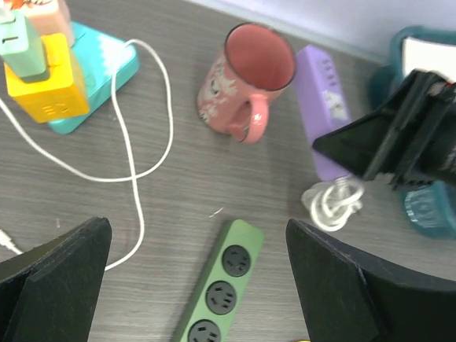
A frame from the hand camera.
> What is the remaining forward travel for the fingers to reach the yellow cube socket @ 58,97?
Looks like 17.9 centimeters.
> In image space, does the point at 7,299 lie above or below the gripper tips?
In the 2D image, the point at 7,299 is below the gripper tips.
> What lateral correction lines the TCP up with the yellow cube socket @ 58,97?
Roughly 13.8 centimeters to the left for the yellow cube socket @ 58,97.
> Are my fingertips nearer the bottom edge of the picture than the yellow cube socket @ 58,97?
Yes.
